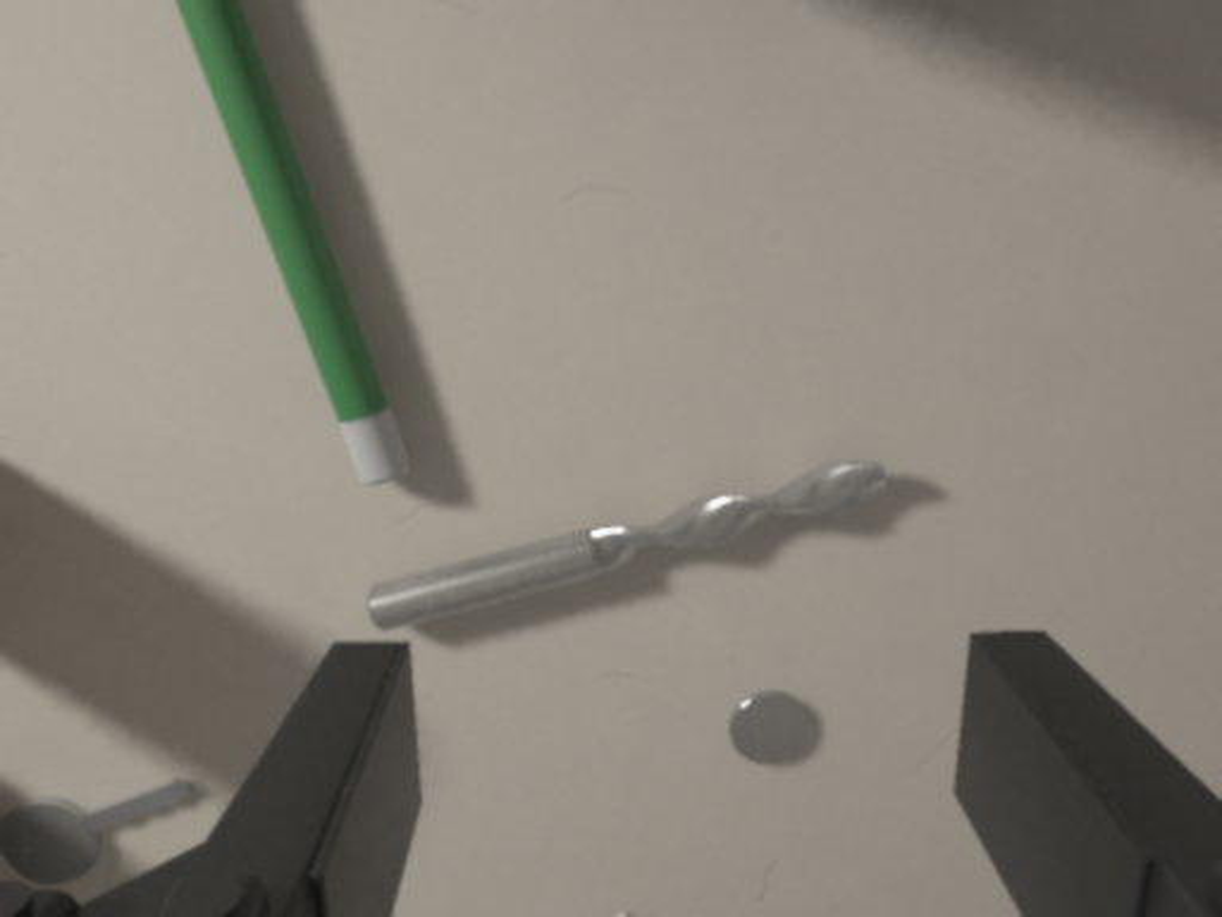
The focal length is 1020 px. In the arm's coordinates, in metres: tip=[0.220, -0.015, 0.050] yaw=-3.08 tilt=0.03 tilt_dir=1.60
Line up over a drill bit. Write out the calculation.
Drill bit: pixel (612, 545)
Where the gripper would land: (647, 445)
Offset right in the picture ≈ -0.007 m
Offset up in the picture ≈ -0.020 m
Picture right, in the arm's axes = (cos(yaw), sin(yaw)) = (cos(-3.08), sin(-3.08)) = (-0.998, -0.062)
Picture up, in the arm's axes = (-sin(yaw), cos(yaw)) = (0.062, -0.998)
Move = offset right × picture right + offset up × picture up = -0.007 × (-0.998, -0.062) + (-0.020) × (0.062, -0.998) = (0.006, 0.020) m
New position = tip + move = (0.220, -0.015) + (0.006, 0.020) = (0.226, 0.005) m
Length of the move = √(0.006² + 0.020²) = 0.021 m
Lined up before the move (within 0.02 m)? 0.021 ≥ 0.02, so no
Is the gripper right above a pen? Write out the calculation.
Pen: pixel (294, 232)
Where the gripper would land: (647, 445)
Offset right in the picture ≈ -0.067 m
Offset up in the picture ≈ 0.047 m
Picture right, in the arm's axes = (cos(yaw), sin(yaw)) = (cos(-3.08), sin(-3.08)) = (-0.998, -0.062)
Picture up, in the arm's axes = (-sin(yaw), cos(yaw)) = (0.062, -0.998)
Move = offset right × picture right + offset up × picture up = -0.067 × (-0.998, -0.062) + 0.047 × (0.062, -0.998) = (0.070, -0.043) m
New position = tip + move = (0.220, -0.015) + (0.070, -0.043) = (0.290, -0.058) m
Length of the move = √(0.070² + (-0.043)²) = 0.082 m
Lined up (within 0.02 m)? 0.082 ≥ 0.02, so no
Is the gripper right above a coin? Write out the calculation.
Coin: pixel (769, 727)
Where the gripper would land: (647, 445)
Offset right in the picture ≈ 0.029 m
Offset up in the picture ≈ -0.069 m
Picture right, in the arm's axes = (cos(yaw), sin(yaw)) = (cos(-3.08), sin(-3.08)) = (-0.998, -0.062)
Picture up, in the arm's axes = (-sin(yaw), cos(yaw)) = (0.062, -0.998)
Move = offset right × picture right + offset up × picture up = 0.029 × (-0.998, -0.062) + (-0.069) × (0.062, -0.998) = (-0.033, 0.067) m
New position = tip + move = (0.220, -0.015) + (-0.033, 0.067) = (0.187, 0.052) m
Length of the move = √((-0.033)² + 0.067²) = 0.075 m
Lined up (within 0.02 m)? 0.075 ≥ 0.02, so no
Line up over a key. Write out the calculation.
Key: pixel (72, 832)
Where the gripper would land: (647, 445)
Offset right in the picture ≈ -0.139 m
Offset up in the picture ≈ -0.095 m
Picture right, in the arm's axes = (cos(yaw), sin(yaw)) = (cos(-3.08), sin(-3.08)) = (-0.998, -0.062)
Picture up, in the arm's axes = (-sin(yaw), cos(yaw)) = (0.062, -0.998)
Move = offset right × picture right + offset up × picture up = -0.139 × (-0.998, -0.062) + (-0.095) × (0.062, -0.998) = (0.133, 0.103) m
New position = tip + move = (0.220, -0.015) + (0.133, 0.103) = (0.353, 0.088) m
Length of the move = √(0.133² + 0.103²) = 0.168 m
Lined up before the move (within 0.02 m)? 0.168 ≥ 0.02, so no
